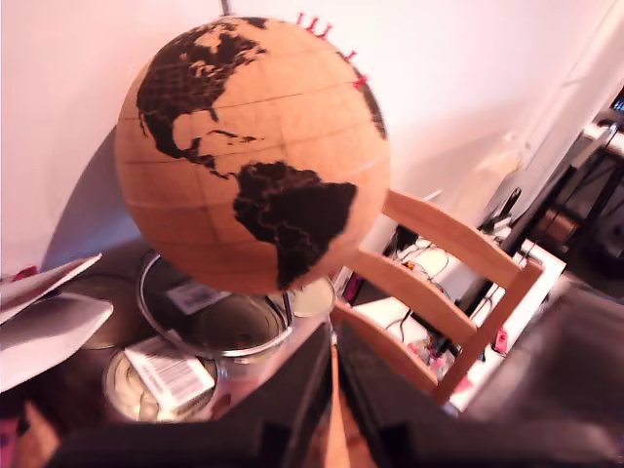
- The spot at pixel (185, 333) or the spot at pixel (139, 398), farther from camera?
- The spot at pixel (185, 333)
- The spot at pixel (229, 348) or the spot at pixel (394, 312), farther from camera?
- The spot at pixel (394, 312)
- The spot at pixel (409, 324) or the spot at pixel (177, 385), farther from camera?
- The spot at pixel (409, 324)
